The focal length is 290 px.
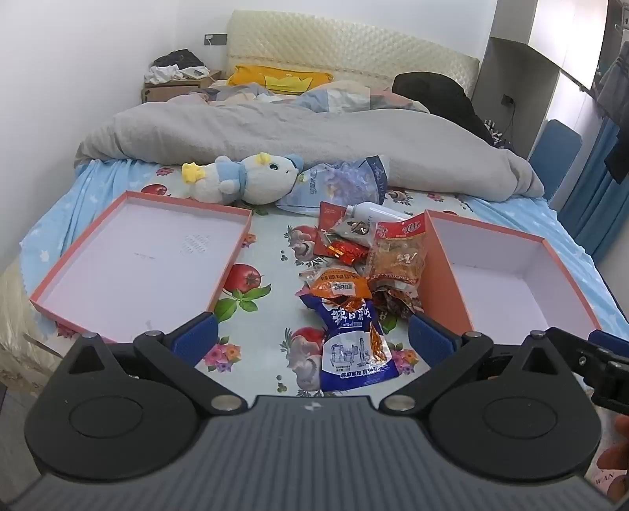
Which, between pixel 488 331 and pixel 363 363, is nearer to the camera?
pixel 363 363

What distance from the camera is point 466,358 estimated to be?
77 millimetres

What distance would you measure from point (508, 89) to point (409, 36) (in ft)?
3.03

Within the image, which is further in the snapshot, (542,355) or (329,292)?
(329,292)

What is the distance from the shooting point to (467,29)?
1.51m

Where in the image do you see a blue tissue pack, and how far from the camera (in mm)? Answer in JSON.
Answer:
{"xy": [342, 183], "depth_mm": 651}

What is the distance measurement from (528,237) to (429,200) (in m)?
0.32

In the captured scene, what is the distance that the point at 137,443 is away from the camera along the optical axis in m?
0.04

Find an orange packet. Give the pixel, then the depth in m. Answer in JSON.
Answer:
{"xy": [340, 284], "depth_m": 0.447}

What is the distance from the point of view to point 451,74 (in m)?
1.72

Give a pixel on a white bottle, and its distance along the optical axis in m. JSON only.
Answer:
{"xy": [376, 211], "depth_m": 0.607}

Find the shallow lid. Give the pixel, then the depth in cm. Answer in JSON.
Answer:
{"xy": [138, 267], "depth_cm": 44.6}

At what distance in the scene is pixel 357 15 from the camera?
155.2 cm

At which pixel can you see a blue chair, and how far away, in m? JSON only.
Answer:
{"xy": [554, 151], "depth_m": 1.409}

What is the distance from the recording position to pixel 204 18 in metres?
1.55

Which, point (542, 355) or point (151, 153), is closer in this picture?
point (542, 355)

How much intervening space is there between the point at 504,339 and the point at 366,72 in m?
1.90

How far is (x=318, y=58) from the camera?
1.71 m

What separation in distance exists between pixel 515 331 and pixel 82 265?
0.83 m

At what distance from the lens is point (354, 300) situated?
1.422ft

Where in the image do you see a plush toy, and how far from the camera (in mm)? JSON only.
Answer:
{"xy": [246, 179], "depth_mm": 584}

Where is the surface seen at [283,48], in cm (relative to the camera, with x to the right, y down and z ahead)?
(-21.1, -133.2, 165.3)

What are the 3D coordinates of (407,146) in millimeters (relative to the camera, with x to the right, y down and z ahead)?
(294, -315, 861)
